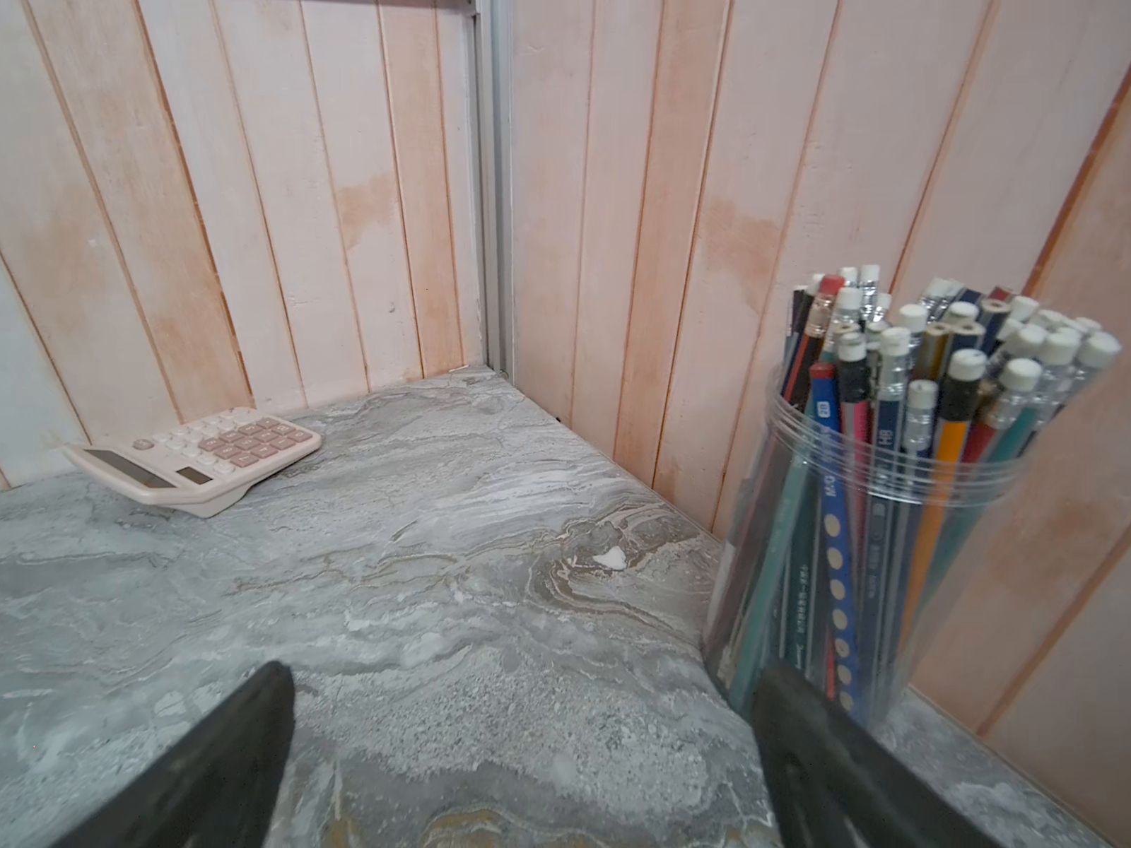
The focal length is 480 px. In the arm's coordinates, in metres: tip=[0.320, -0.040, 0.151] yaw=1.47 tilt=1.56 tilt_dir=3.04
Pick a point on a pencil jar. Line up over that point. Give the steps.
Pencil jar: at (903, 514)
Where the gripper would land: below the image
Error right in the image ≈ 0.122 m
Error up in the image ≈ 0.068 m
Image right, in the arm's axes = (cos(yaw), sin(yaw)) = (cos(1.47), sin(1.47)) = (0.101, 0.995)
Image up, in the arm's axes = (-sin(yaw), cos(yaw)) = (-0.995, 0.101)
Move = error right × image right + error up × image up = 0.122 × (0.101, 0.995) + 0.068 × (-0.995, 0.101) = (-0.055, 0.128) m
New position = tip + move = (0.320, -0.040) + (-0.055, 0.128) = (0.265, 0.088) m
Length of the move = √((-0.055)² + 0.128²) = 0.139 m
Lined up before moving (within 0.02 m)? 0.139 ≥ 0.02, so no
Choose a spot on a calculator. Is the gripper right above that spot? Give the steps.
Calculator: at (198, 456)
Where the gripper would land: below the image
Error right in the image ≈ -0.299 m
Error up in the image ≈ 0.288 m
Image right, in the arm's axes = (cos(yaw), sin(yaw)) = (cos(1.47), sin(1.47)) = (0.101, 0.995)
Image up, in the arm's axes = (-sin(yaw), cos(yaw)) = (-0.995, 0.101)
Move = error right × image right + error up × image up = -0.299 × (0.101, 0.995) + 0.288 × (-0.995, 0.101) = (-0.317, -0.268) m
New position = tip + move = (0.320, -0.040) + (-0.317, -0.268) = (0.003, -0.308) m
Length of the move = √((-0.317)² + (-0.268)²) = 0.415 m
Lined up (within 0.02 m)? 0.415 ≥ 0.02, so no
